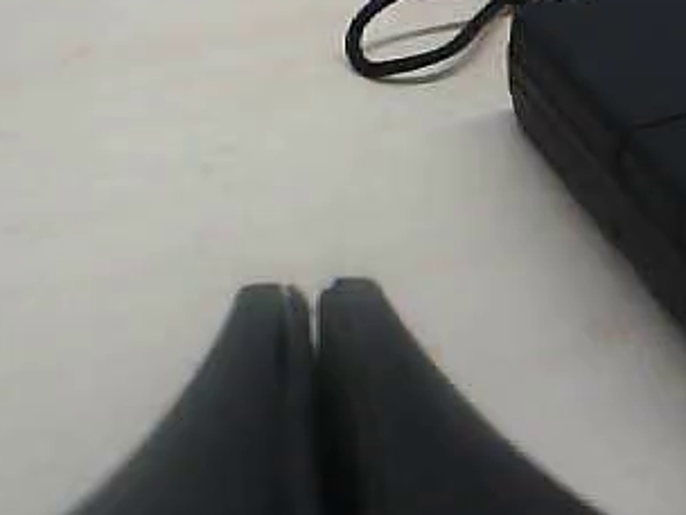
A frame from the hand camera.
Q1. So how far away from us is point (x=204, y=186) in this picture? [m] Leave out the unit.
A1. 0.457

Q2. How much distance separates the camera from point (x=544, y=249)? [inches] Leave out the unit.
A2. 16.0

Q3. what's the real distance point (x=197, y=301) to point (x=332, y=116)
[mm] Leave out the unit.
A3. 126

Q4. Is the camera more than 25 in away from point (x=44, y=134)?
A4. nope

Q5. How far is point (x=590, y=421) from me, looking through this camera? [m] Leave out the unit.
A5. 0.346

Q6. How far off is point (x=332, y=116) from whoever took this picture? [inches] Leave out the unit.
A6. 19.2

